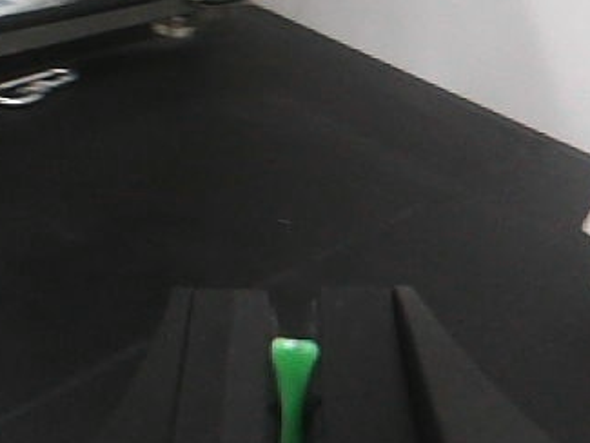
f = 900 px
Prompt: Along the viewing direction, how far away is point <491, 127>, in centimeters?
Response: 89.7

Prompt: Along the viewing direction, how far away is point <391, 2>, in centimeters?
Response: 98.5

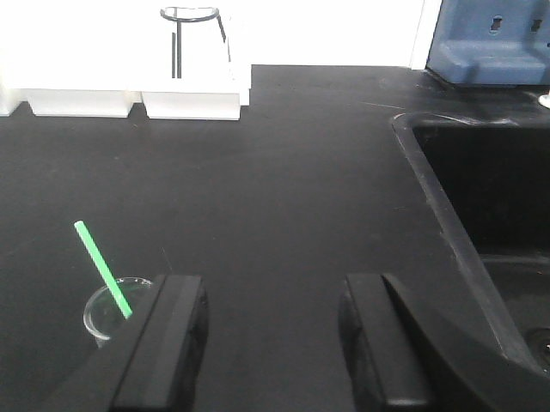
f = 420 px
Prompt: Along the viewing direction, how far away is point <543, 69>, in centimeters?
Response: 68.2

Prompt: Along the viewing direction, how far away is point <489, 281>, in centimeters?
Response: 38.8

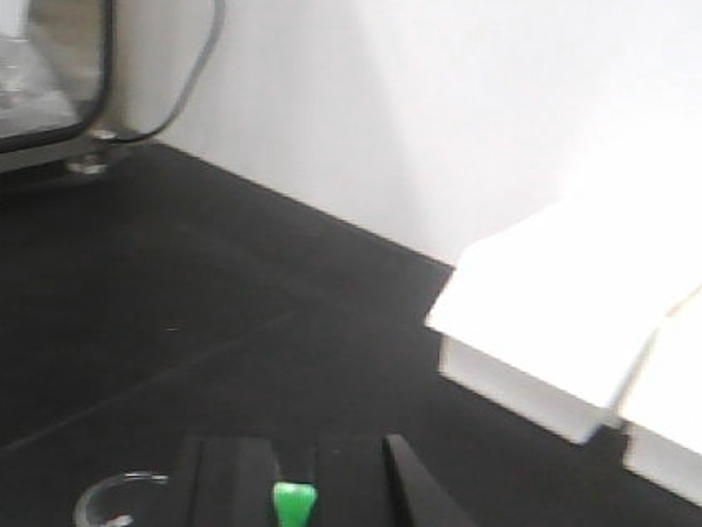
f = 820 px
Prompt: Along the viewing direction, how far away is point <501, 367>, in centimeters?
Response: 66.9

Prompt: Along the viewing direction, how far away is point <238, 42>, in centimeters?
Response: 103.3

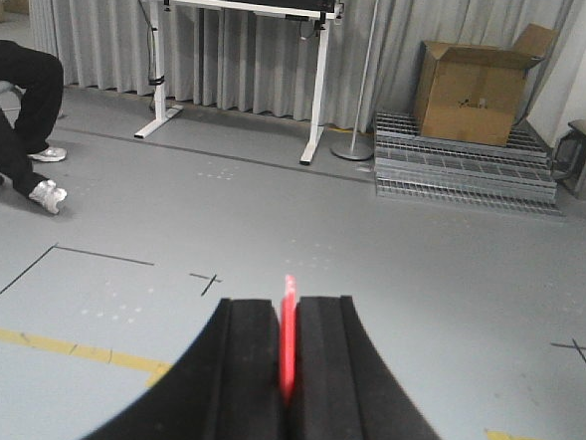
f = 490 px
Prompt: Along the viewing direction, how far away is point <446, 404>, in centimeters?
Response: 141.1

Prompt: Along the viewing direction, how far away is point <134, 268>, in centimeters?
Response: 180.1

